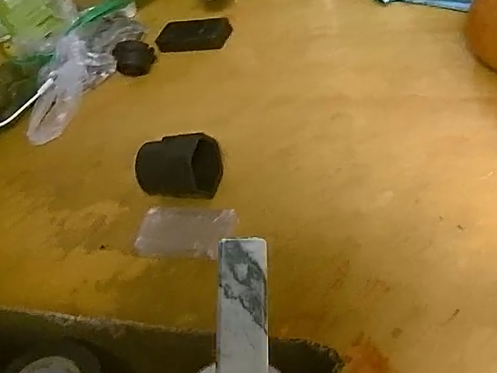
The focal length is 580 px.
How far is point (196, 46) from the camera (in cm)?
50.8
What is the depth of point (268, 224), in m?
0.37
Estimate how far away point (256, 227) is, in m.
0.37
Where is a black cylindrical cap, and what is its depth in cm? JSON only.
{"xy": [177, 164], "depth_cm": 37.1}
